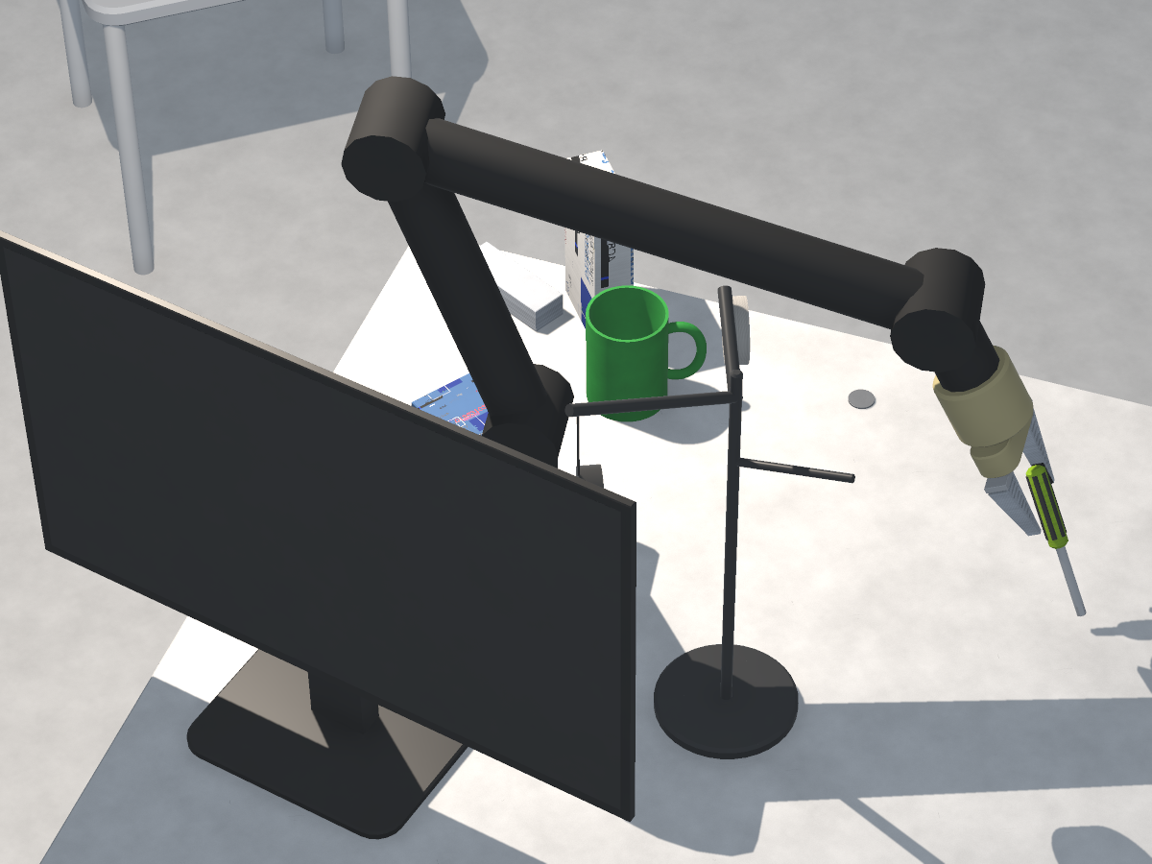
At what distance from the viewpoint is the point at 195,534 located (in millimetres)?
3043

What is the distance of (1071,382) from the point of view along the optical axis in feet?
15.526

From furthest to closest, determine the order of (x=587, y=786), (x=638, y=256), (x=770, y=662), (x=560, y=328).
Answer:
(x=638, y=256) > (x=560, y=328) > (x=770, y=662) > (x=587, y=786)

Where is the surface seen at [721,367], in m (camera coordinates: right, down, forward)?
(0.141, -0.063, 3.459)

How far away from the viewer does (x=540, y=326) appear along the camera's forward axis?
3496 mm

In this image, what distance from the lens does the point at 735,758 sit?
310.4 centimetres

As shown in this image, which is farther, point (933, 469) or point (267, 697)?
point (933, 469)

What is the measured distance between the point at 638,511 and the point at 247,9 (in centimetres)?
218.5

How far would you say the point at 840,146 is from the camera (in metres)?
5.080

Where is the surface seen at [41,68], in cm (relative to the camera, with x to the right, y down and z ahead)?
(-78.2, -53.2, 522.0)

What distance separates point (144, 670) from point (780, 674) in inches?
55.88

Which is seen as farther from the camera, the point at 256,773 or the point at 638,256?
the point at 638,256

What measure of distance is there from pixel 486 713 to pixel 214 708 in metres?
0.294

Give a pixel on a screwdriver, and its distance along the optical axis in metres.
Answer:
[1053, 527], 3.172 metres

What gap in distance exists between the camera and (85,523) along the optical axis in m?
3.127

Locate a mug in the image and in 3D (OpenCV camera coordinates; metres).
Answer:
(633,348), at (0.053, -0.079, 3.338)

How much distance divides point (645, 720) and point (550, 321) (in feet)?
1.711

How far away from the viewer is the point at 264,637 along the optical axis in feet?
10.128

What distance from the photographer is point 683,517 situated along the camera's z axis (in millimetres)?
3315
